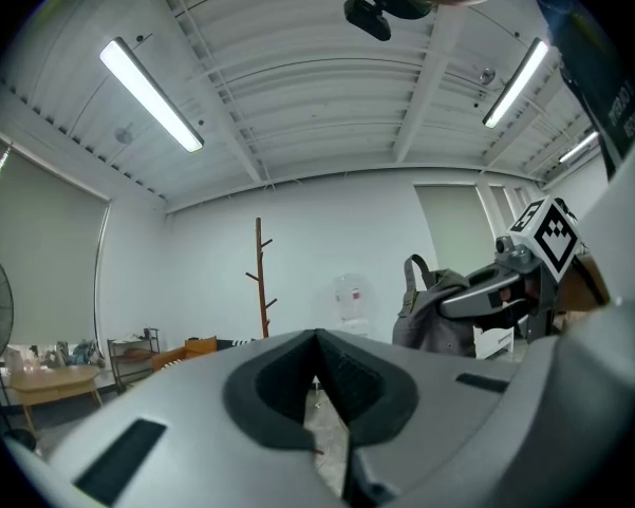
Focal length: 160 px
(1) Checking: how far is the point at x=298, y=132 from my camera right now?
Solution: approximately 150.9cm
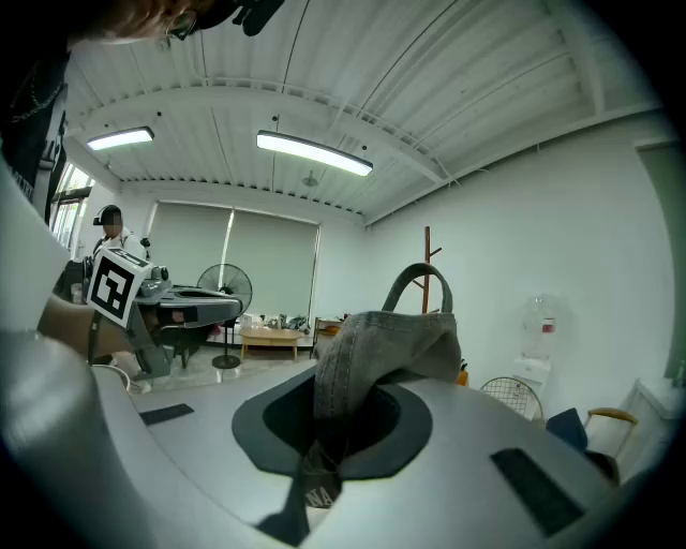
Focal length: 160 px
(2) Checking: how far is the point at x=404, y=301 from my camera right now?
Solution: approximately 229.7cm
